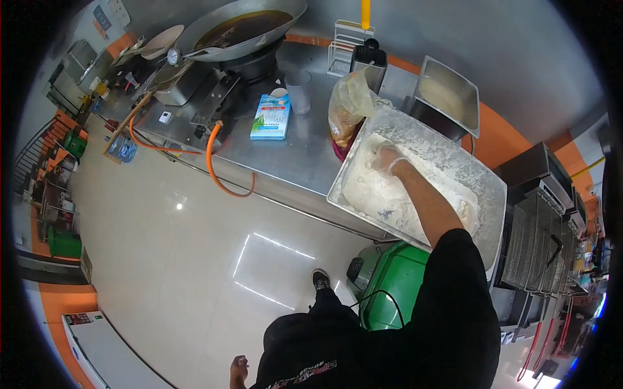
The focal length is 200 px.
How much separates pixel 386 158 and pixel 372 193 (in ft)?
0.387

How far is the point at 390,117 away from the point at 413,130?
0.256 feet

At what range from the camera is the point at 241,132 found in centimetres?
67.0

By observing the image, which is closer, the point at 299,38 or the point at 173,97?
the point at 173,97

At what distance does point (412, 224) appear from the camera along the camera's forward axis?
0.542m

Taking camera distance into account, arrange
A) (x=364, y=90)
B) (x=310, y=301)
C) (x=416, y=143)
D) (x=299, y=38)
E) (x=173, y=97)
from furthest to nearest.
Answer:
(x=310, y=301) → (x=299, y=38) → (x=173, y=97) → (x=416, y=143) → (x=364, y=90)

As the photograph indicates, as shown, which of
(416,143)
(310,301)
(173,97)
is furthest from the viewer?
(310,301)

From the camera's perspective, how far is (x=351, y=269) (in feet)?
4.050

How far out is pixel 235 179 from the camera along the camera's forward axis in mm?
1344

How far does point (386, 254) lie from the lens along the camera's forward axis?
0.673 metres

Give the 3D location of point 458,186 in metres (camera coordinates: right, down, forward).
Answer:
(0.500, -0.036, 0.564)

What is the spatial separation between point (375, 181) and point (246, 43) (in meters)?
0.563

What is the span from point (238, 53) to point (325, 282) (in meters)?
1.308

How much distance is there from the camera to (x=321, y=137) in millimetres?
719

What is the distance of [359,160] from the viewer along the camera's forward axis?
1.908 ft

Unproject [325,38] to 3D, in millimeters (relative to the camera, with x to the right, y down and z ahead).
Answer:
(57, -844, 816)

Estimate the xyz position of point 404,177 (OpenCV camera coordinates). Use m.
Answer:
(0.210, -0.046, 0.433)

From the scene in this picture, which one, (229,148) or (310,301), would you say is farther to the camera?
(310,301)

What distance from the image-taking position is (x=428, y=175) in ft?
1.900

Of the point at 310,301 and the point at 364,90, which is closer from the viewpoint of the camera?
the point at 364,90

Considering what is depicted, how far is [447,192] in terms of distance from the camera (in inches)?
22.01

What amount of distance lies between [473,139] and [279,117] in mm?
961

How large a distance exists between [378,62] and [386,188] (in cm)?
36.3
